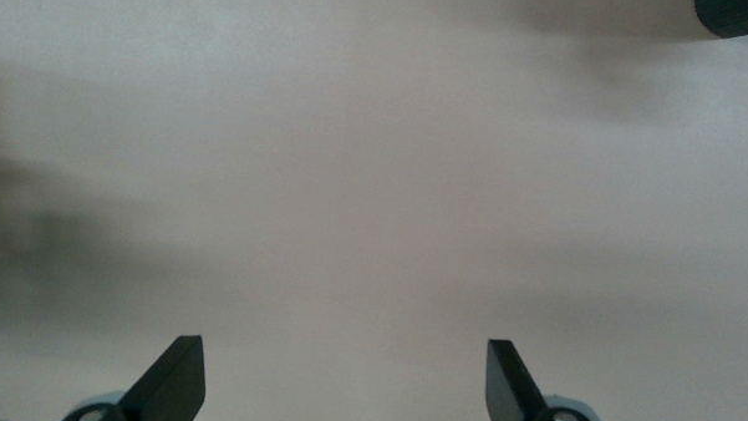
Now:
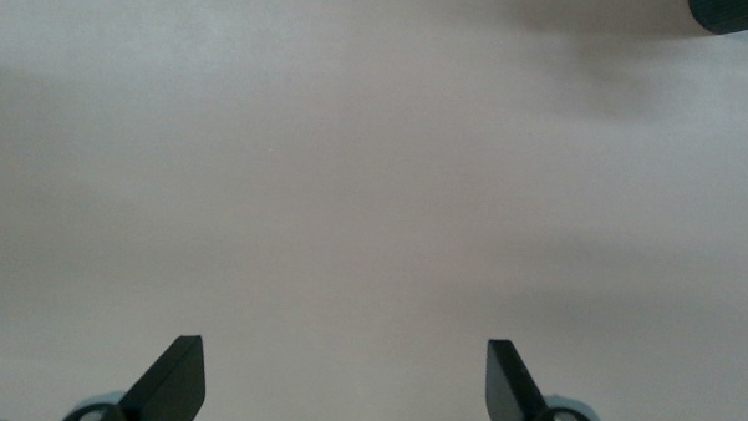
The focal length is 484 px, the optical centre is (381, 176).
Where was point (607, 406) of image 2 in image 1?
[608, 407]
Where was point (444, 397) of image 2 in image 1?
[446, 397]
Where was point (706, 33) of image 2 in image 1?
[712, 36]
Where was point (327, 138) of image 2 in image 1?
[333, 138]
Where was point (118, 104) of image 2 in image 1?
[124, 100]
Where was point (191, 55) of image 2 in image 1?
[197, 53]
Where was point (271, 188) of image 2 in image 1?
[276, 187]
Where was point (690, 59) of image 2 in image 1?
[695, 62]
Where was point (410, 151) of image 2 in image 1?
[415, 151]
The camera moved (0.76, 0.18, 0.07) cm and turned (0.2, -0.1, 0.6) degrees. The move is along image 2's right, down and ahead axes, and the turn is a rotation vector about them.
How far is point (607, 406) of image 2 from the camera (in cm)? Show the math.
Same point in image 1: (608, 407)
Lens distortion: small
Without the rotation = (608, 407) rotated by (-0.2, 0.1, -0.6) degrees = (612, 407)
Disparity in x = 612 − 607 = 5 px, too small to triangulate
Depth by eye ≈ 65.0 cm
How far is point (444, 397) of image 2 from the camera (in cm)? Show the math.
Same point in image 1: (446, 397)
Lens distortion: small
Without the rotation = (446, 397) rotated by (-0.2, 0.1, -0.6) degrees = (449, 398)
Disparity in x = 449 − 444 = 5 px, too small to triangulate
Depth by eye ≈ 65.7 cm
